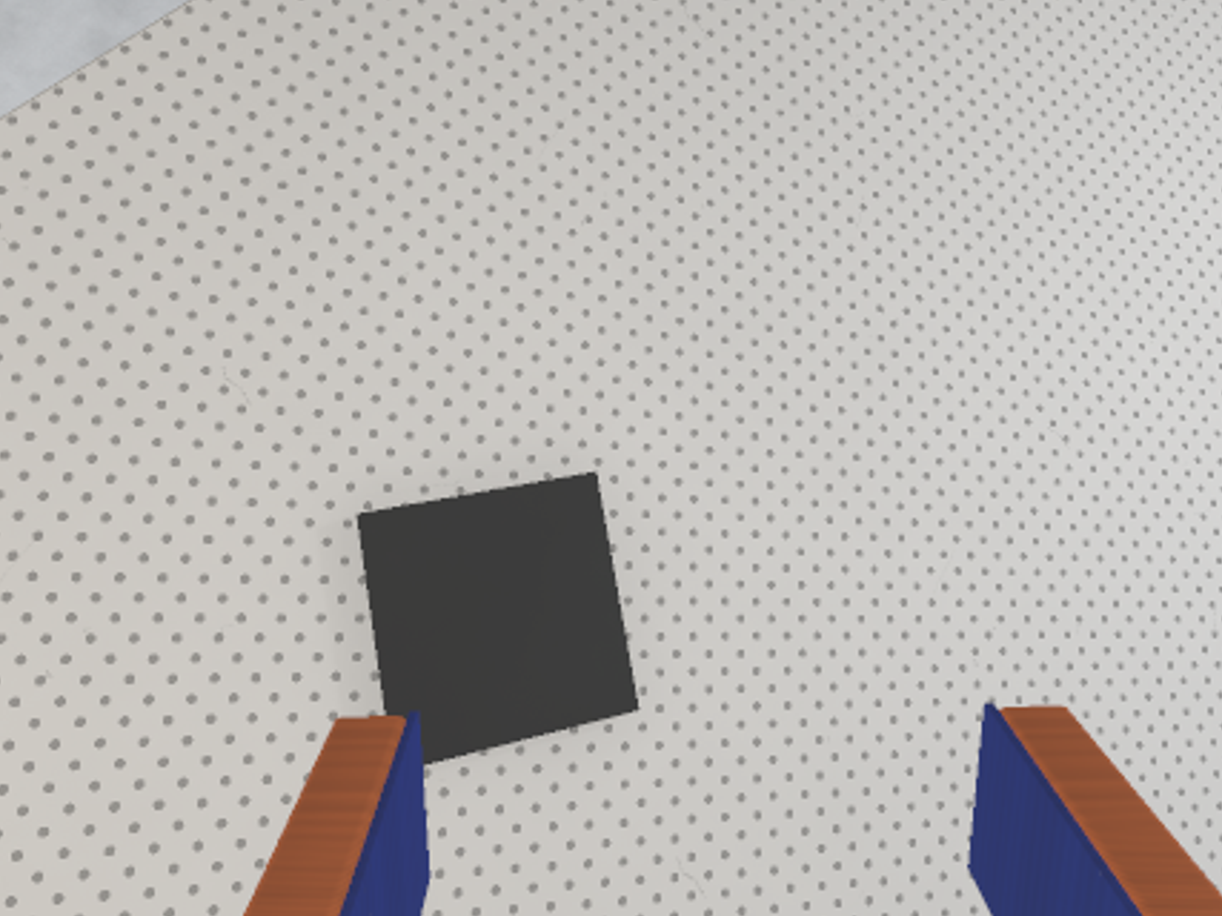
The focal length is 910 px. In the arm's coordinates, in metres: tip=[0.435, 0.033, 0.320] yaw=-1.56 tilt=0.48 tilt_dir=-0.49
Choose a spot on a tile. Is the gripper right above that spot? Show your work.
Tile: at (496, 614)
Where the gripper would land: (472, 611)
Gap right in the picture ≈ 0.009 m
Gap up in the picture ≈ -0.002 m
Picture right, in the arm's axes = (cos(yaw), sin(yaw)) = (cos(-1.56), sin(-1.56)) = (0.011, -1.000)
Picture up, in the arm's axes = (-sin(yaw), cos(yaw)) = (1.000, 0.011)
Move = gap right × picture right + gap up × picture up = 0.009 × (0.011, -1.000) + (-0.002) × (1.000, 0.011) = (-0.002, -0.009) m
Goal = tip + move = (0.435, 0.033) + (-0.002, -0.009) = (0.433, 0.024) m
Distance to move = √((-0.002)² + (-0.009)²) = 0.009 m
Lined up (within 0.02 m)? 0.009 < 0.02, so yes
